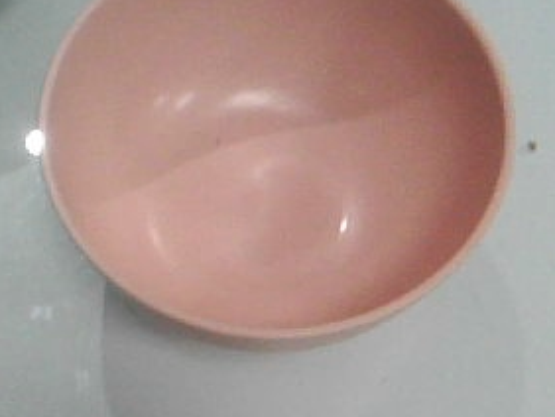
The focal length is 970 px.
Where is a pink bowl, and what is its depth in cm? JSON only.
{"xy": [276, 113], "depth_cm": 33.5}
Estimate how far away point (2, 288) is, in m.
0.329
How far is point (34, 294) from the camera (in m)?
0.328
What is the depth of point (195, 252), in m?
0.319
